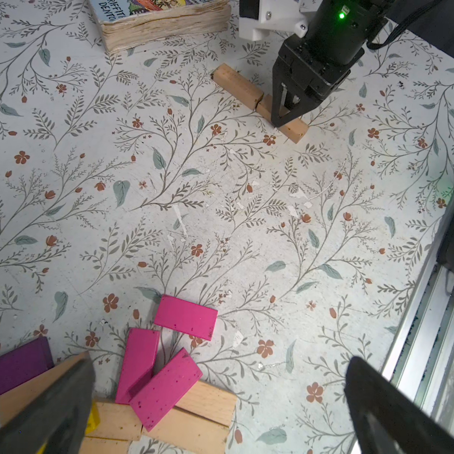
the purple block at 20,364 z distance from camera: 9.0 in
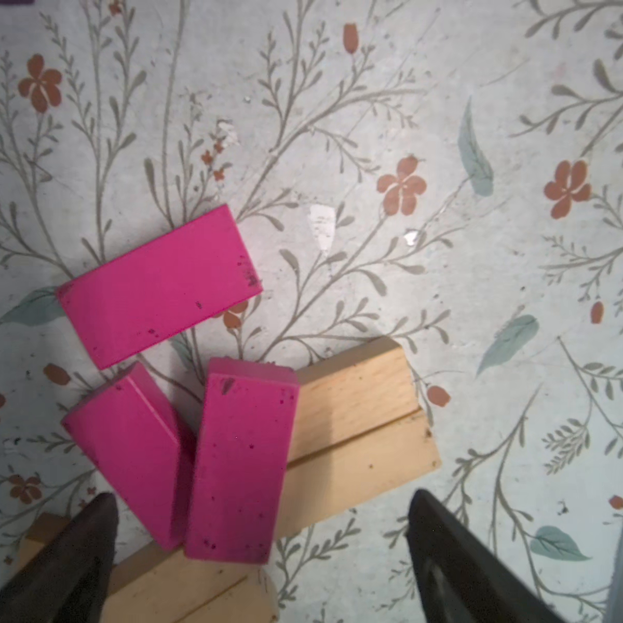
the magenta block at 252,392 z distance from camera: 4.1 in
